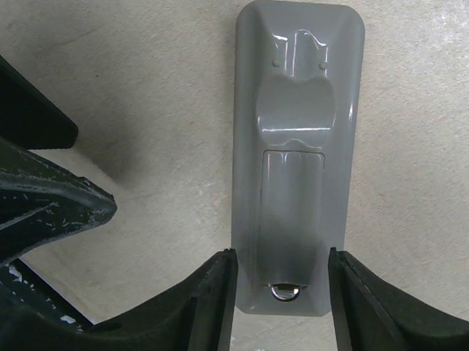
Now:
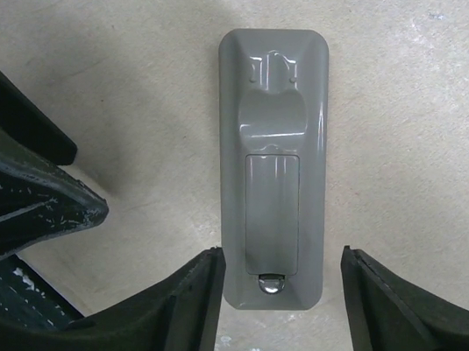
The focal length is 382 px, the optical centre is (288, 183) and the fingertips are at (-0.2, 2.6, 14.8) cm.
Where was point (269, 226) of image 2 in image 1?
[286, 228]
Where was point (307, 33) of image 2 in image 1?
[342, 10]
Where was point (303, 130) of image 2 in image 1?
[331, 125]
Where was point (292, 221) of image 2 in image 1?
[312, 224]
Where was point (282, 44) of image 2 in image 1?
[312, 22]
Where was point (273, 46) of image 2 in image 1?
[302, 24]
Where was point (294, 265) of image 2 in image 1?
[311, 271]
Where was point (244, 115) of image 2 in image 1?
[263, 105]
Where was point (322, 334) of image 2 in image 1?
[331, 338]
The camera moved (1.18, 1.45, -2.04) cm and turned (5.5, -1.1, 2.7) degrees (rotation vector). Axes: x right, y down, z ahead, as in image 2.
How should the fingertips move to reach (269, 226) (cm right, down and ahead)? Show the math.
Same point in image 1: (286, 228)
Lens distortion: small
Without the rotation = (286, 228) rotated by (-5.5, 1.1, -2.7) degrees = (296, 266)
Disparity in y = 266 - 226 = 40 px
Pixels from centre = 266 - 183 = 83 px
Depth = (focal length × move down - pixels from centre × move ahead) / disparity = (382 × 1.45 - 83 × (-2.04)) / 40 = (553.9 - (-169.32)) / 40 = 723.22 / 40 = 18.1 cm
Right of the camera = (x - centre x) × depth / focal length = (269 - 288) × 18.1 / 382 = -0.9 cm
Down from the camera = (y - centre y) × depth / focal length = (226 - 183) × 18.1 / 382 = 2.0 cm
From the fingertips = (right, down, depth) - fingertips = (-0.9, 2.0, 18.1) - (-0.2, 2.6, 14.8) = (-0.7, -0.6, 3.3) cm
If I closed now, would that point be between the fingertips? no
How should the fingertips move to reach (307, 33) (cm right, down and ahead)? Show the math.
Same point in image 1: (342, 10)
Lens distortion: small
Without the rotation = (342, 10) rotated by (-5.5, 1.1, -2.7) degrees = (340, 50)
Disparity in x = 340 - 307 = 33 px
Pixels from centre = 340 - 288 = 52 px
Depth = (focal length × move right - pixels from centre × move ahead) / disparity = (382 × 1.18 - 52 × (-2.04)) / 33 = (450.76 - (-106.08)) / 33 = 556.84 / 33 = 16.9 cm
Right of the camera = (x - centre x) × depth / focal length = (307 - 288) × 16.9 / 382 = 0.8 cm
Down from the camera = (y - centre y) × depth / focal length = (33 - 183) × 16.9 / 382 = -6.6 cm
From the fingertips = (right, down, depth) - fingertips = (0.8, -6.6, 16.9) - (-0.2, 2.6, 14.8) = (1.0, -9.2, 2.1) cm
If I closed now, would that point be between the fingertips? no
